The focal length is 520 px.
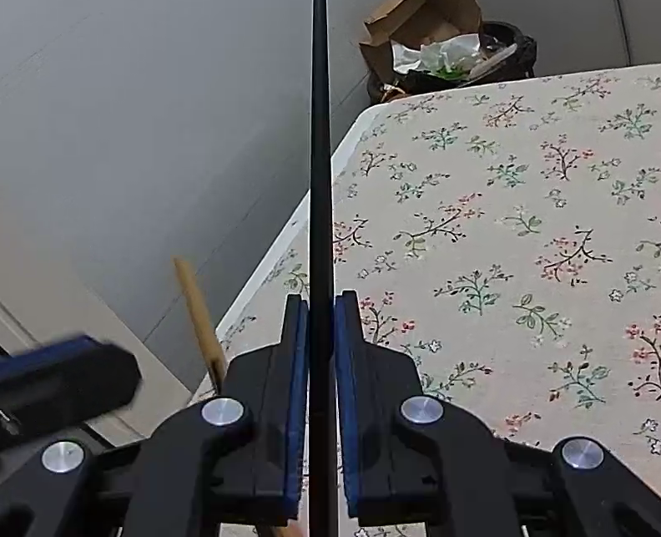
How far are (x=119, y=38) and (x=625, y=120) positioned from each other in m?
0.52

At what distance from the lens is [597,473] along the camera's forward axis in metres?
0.07

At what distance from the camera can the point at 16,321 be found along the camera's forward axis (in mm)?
301

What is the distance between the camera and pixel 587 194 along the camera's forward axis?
0.38 meters

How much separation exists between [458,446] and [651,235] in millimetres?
331

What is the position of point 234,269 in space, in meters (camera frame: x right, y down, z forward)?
(-0.119, 0.002, 0.635)

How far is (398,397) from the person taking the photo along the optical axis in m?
0.09

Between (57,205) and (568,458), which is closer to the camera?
(568,458)

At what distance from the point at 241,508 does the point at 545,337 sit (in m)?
0.29

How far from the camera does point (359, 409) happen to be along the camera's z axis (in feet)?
0.28

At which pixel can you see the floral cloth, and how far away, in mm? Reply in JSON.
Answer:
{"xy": [623, 177], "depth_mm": 371}

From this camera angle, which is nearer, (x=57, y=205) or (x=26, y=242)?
(x=26, y=242)

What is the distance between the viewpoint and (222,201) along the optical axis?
61.1 cm

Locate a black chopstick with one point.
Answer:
[320, 152]

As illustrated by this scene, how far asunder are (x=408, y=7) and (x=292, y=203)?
38.7 centimetres

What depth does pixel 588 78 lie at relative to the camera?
47.6cm

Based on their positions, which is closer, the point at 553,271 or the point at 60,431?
the point at 60,431

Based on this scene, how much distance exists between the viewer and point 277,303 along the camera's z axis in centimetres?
43.6

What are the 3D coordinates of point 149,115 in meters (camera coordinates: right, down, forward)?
(-0.198, -0.162, 0.519)
